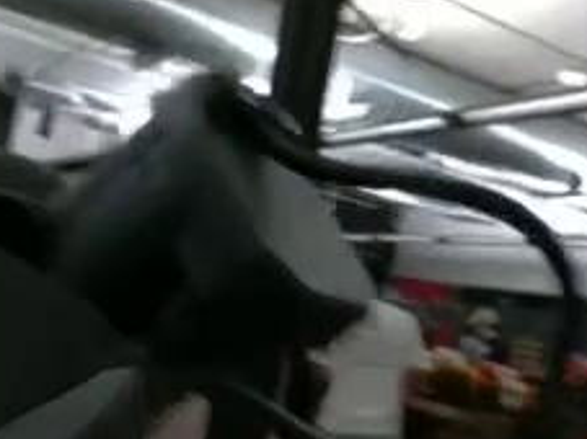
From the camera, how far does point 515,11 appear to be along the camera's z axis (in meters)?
4.152

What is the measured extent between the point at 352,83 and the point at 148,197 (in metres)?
4.621

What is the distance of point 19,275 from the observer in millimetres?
154

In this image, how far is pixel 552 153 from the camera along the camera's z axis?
5290 millimetres

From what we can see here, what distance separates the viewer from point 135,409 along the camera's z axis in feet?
0.331

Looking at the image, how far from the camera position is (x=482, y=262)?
5.513m

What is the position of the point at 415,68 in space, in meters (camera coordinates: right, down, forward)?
(0.691, -0.851, 4.824)

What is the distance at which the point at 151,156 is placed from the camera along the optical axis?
0.672 ft

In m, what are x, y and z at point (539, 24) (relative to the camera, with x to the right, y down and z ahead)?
(1.220, -0.963, 4.216)

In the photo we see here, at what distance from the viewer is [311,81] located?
0.556m

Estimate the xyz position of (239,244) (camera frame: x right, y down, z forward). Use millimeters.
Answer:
(-12, 6, 182)

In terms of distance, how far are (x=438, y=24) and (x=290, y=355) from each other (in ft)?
14.543

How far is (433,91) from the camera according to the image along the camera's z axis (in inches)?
190.42

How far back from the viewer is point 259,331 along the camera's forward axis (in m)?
0.192
